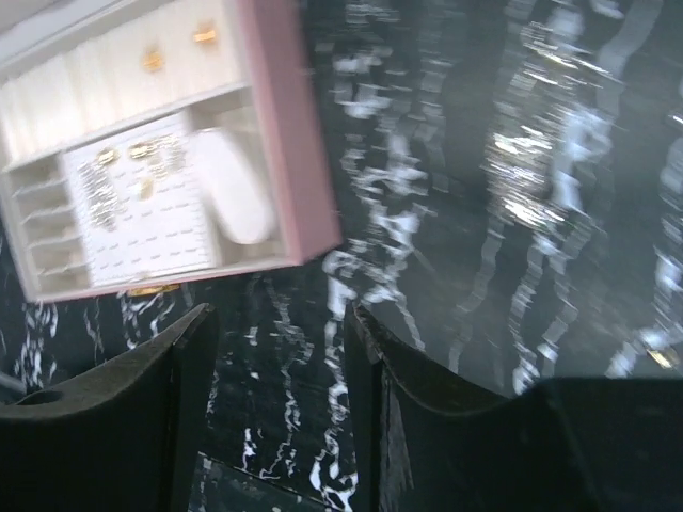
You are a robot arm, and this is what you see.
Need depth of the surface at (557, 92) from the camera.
From the viewpoint of this photo, the surface at (557, 92) is 0.276 m away.

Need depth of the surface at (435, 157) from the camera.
From the viewpoint of this photo, the surface at (435, 157) is 0.303 m away.

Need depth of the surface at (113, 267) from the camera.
From the viewpoint of this photo, the surface at (113, 267) is 0.302 m away.

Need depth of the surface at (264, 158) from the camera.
From the viewpoint of this photo, the surface at (264, 158) is 0.251 m away.

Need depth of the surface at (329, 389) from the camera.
From the viewpoint of this photo, the surface at (329, 389) is 0.361 m away.

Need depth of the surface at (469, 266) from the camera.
From the viewpoint of this photo, the surface at (469, 266) is 0.310 m away.

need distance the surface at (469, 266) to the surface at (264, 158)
Between the surface at (469, 266) and the surface at (264, 158), the distance is 0.151 m.

